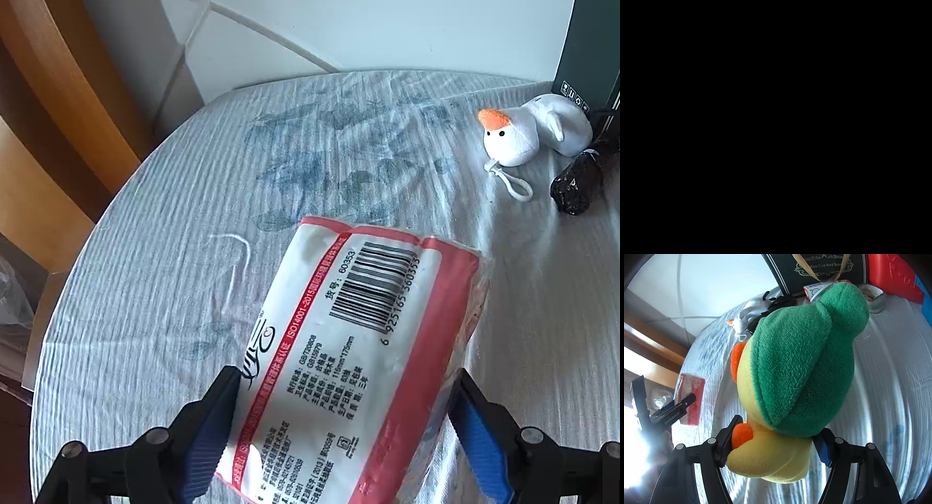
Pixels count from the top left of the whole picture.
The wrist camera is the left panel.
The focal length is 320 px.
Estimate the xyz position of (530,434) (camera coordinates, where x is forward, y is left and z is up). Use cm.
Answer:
(6.2, -6.0, -4.9)

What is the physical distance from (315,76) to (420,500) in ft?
1.437

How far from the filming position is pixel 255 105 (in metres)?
0.352

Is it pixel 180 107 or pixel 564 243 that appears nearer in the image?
pixel 564 243

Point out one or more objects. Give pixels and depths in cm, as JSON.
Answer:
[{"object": "black folded umbrella", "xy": [585, 179], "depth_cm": 18.3}, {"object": "white plush goose", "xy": [530, 130], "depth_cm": 20.4}]

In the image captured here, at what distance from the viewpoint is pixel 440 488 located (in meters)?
0.128

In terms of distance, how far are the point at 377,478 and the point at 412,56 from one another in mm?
434

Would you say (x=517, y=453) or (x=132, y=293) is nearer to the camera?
(x=517, y=453)

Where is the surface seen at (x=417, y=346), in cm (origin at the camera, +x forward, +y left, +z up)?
(8.8, -3.2, -2.8)

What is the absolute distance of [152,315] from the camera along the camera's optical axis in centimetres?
22.4

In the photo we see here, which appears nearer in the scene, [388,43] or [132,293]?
[132,293]

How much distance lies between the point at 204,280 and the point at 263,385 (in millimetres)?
147

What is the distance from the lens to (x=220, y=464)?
3.62 inches

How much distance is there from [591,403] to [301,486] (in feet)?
0.619

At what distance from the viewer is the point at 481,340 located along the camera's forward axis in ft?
0.551

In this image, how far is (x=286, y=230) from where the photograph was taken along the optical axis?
240mm

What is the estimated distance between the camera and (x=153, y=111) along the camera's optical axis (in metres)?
0.430

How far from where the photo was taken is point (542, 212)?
0.679ft
